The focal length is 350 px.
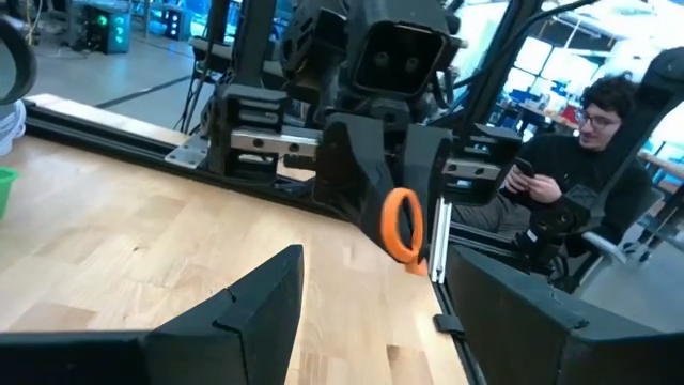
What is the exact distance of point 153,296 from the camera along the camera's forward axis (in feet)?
1.109

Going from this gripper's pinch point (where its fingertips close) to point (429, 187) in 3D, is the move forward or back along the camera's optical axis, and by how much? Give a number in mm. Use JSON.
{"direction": "forward", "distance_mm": 65}

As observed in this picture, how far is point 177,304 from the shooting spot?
340 millimetres

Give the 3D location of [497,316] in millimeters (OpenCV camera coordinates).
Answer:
(35, 27, 78)

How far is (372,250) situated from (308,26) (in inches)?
13.73

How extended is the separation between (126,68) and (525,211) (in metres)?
4.189

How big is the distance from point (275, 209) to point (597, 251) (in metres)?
1.235

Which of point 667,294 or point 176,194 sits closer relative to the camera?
point 176,194

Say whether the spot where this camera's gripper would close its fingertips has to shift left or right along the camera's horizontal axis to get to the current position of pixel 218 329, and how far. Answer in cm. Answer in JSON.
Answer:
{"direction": "left", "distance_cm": 3.1}

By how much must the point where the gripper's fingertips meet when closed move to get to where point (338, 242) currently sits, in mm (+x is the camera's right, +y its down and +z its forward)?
(-20, 51, 420)

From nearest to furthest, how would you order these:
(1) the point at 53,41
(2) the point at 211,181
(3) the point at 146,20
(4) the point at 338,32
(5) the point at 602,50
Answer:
(4) the point at 338,32, (2) the point at 211,181, (1) the point at 53,41, (5) the point at 602,50, (3) the point at 146,20

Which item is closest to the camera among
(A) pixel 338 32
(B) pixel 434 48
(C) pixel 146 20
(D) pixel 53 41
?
(B) pixel 434 48

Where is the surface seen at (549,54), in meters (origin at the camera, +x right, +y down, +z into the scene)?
(2.631, -1.820, 4.394)

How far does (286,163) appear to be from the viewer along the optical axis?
0.678 ft

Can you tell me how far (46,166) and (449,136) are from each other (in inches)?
21.16

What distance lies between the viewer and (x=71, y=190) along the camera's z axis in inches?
17.23

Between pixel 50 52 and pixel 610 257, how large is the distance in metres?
4.750

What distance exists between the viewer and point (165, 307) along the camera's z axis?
1.087ft

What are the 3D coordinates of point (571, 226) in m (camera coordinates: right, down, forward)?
(0.404, 0.054, 0.612)

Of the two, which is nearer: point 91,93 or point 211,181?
point 211,181

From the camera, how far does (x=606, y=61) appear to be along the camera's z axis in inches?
165.24

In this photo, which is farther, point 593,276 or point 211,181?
point 593,276

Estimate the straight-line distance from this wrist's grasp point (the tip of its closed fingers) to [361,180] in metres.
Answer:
0.073

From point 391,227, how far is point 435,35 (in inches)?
4.26

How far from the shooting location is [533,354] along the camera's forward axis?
66mm

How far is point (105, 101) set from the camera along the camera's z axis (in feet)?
9.291

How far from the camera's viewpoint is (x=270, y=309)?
0.073 meters
